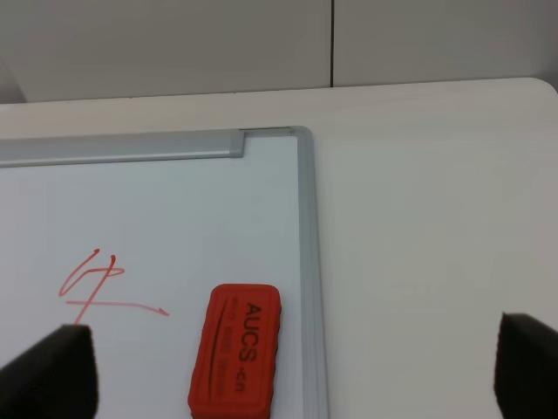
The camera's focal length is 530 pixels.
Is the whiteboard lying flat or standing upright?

The whiteboard is lying flat on the table.

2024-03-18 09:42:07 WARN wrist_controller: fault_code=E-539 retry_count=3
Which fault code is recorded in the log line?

E-539

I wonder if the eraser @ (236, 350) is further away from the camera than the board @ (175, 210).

Nope.

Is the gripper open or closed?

The gripper is open.

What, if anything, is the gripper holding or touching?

Nothing

